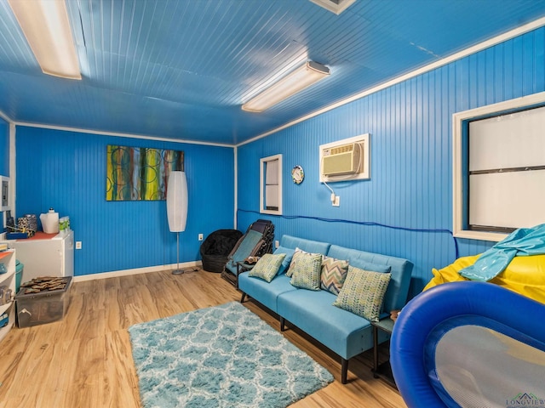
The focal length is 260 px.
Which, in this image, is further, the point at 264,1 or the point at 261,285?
the point at 261,285

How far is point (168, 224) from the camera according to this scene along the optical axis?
16.3 feet

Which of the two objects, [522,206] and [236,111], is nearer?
[522,206]

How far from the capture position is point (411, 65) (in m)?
2.19

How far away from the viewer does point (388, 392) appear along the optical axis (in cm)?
188

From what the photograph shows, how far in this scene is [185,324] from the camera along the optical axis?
2.81 meters

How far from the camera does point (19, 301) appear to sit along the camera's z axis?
2.74 m

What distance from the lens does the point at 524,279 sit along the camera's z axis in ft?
4.68

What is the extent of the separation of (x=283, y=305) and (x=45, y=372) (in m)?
1.97

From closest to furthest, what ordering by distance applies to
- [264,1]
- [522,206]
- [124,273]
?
[264,1] → [522,206] → [124,273]

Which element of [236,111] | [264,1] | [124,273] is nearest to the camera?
[264,1]

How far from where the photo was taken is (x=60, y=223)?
12.2ft

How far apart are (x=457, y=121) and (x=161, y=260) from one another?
485 cm

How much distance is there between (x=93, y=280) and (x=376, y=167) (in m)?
4.62

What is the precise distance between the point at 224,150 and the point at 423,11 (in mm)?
4408

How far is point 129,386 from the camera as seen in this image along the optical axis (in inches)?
75.7

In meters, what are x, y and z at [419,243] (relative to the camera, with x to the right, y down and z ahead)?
(1.29, 0.35, 2.33)

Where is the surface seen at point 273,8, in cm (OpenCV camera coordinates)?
(1, -113, 153)

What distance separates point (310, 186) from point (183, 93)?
1882 mm

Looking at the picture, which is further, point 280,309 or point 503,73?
point 280,309

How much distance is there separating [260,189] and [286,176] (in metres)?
0.85

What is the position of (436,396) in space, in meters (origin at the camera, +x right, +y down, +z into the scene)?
(0.63, 0.74, 1.01)

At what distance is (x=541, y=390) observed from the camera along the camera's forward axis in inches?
35.6
